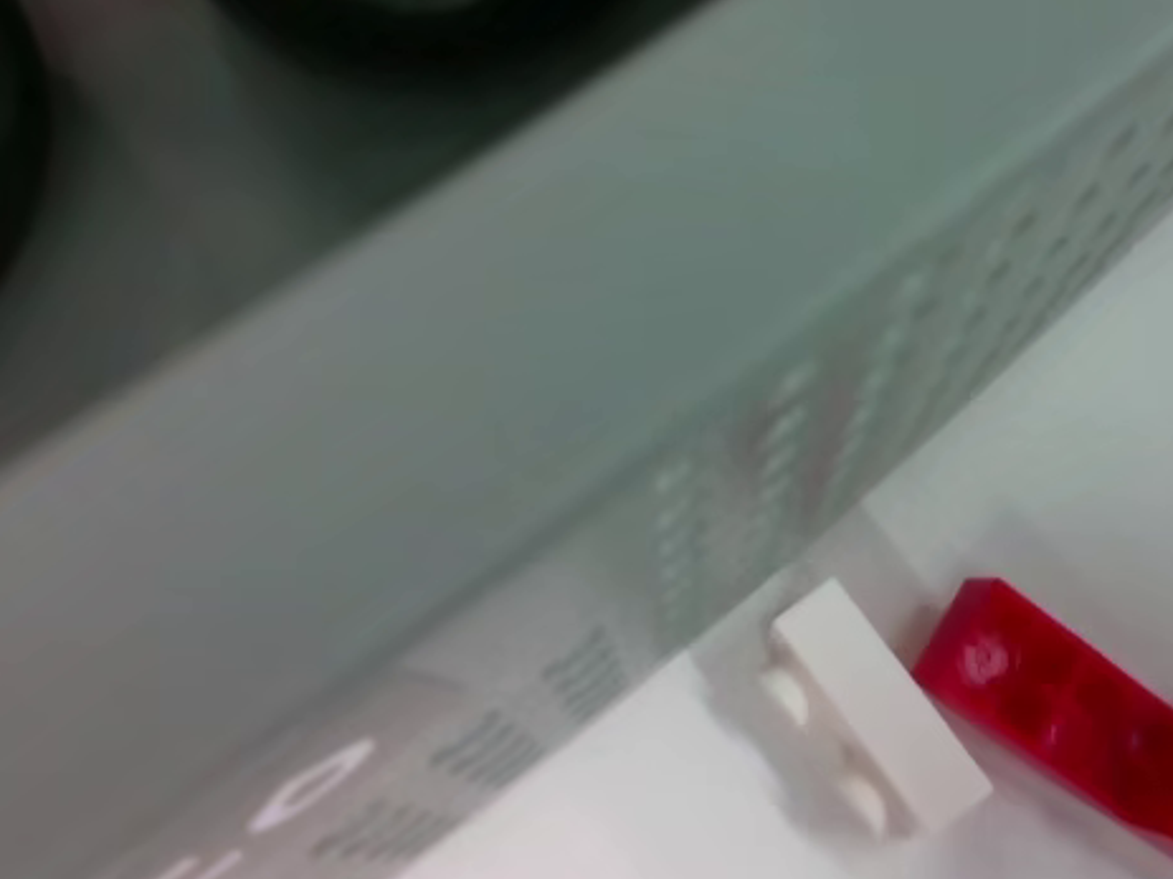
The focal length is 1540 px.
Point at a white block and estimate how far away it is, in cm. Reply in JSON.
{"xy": [839, 677], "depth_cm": 18.1}
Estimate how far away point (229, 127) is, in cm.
20.9
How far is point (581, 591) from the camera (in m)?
0.100
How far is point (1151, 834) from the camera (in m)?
0.184
